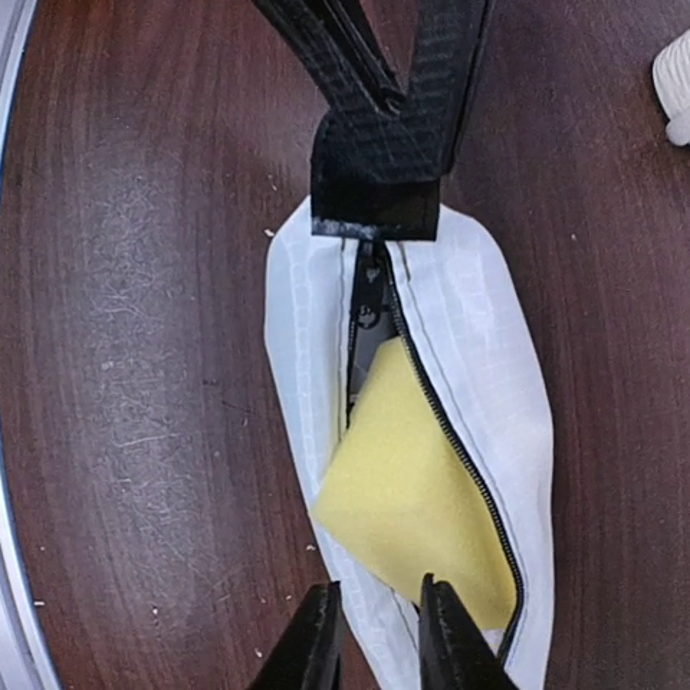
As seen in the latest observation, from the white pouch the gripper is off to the left.
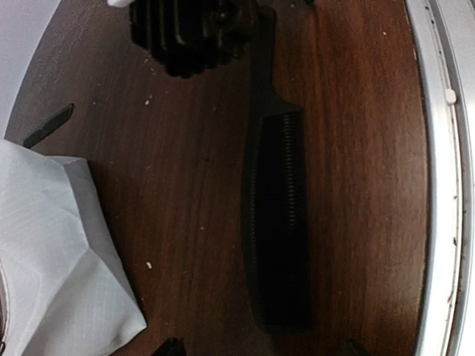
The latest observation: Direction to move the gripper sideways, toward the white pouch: left.
